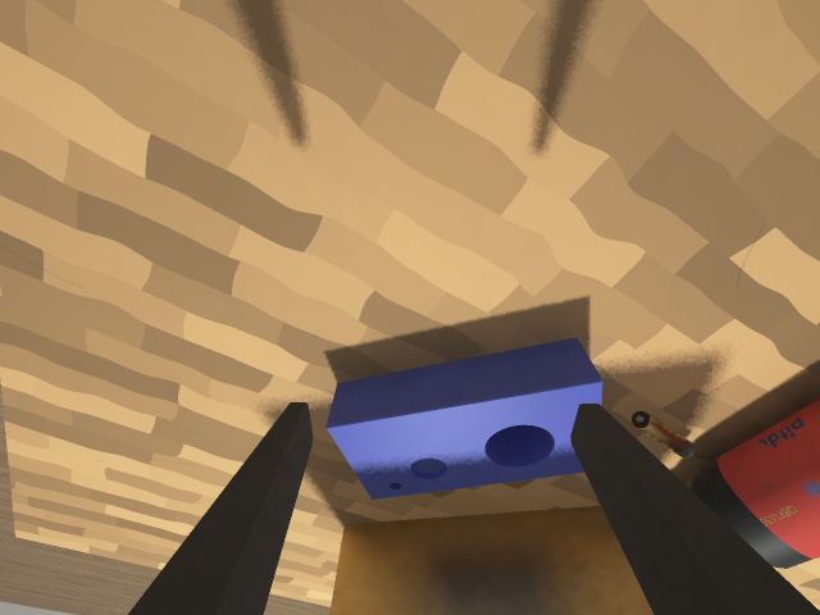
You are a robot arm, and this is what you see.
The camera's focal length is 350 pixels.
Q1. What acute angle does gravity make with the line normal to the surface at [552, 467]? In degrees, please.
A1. 0

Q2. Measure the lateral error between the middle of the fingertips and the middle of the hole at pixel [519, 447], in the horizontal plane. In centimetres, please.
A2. 8.3

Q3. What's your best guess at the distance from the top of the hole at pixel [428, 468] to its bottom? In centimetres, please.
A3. 0.3

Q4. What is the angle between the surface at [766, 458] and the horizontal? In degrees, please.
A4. 77

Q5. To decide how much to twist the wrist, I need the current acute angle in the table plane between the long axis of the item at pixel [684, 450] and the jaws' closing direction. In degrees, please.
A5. 36

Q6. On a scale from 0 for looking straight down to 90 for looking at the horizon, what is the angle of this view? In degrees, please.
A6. 34

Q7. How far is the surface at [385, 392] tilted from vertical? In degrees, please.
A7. 0

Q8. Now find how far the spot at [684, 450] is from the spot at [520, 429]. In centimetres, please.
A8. 9.5

